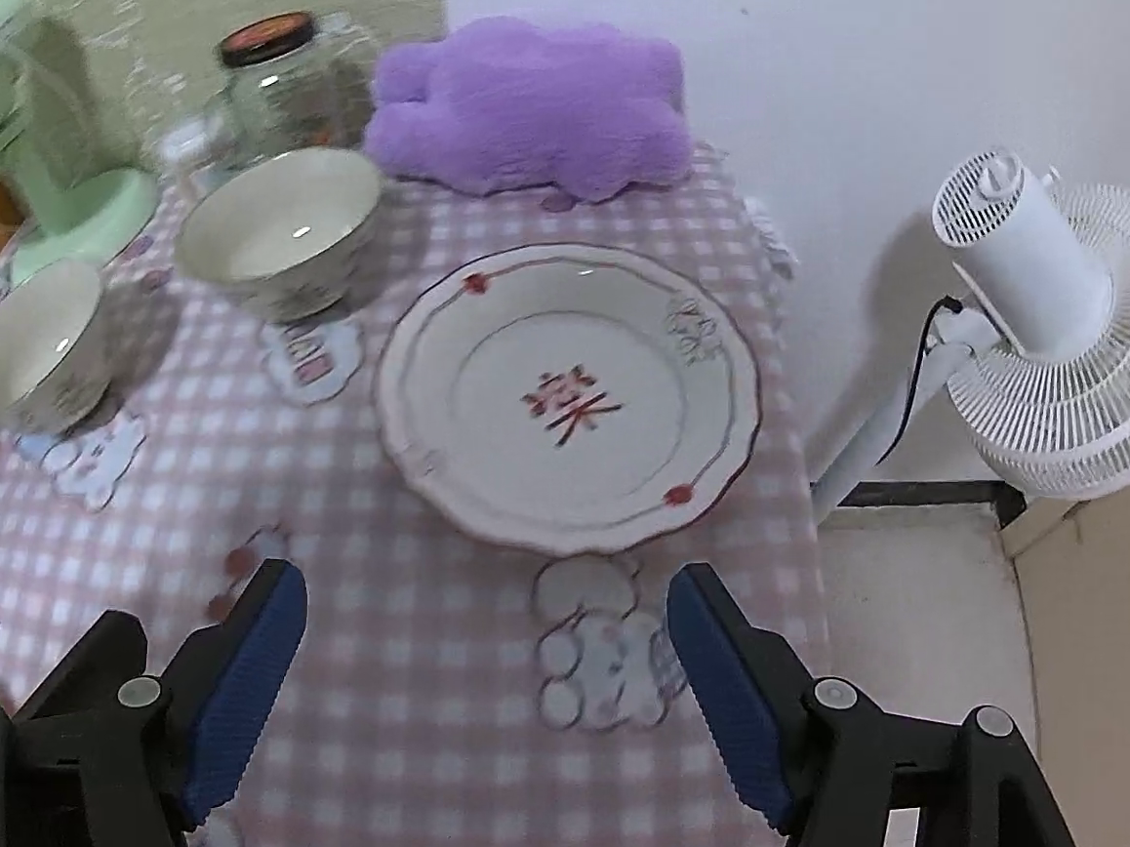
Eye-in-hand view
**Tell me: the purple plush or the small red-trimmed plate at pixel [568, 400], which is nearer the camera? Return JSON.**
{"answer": "small red-trimmed plate"}

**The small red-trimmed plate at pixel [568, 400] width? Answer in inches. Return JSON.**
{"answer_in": 6.9}

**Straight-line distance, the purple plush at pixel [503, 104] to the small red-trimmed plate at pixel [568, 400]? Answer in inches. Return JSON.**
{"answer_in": 8.1}

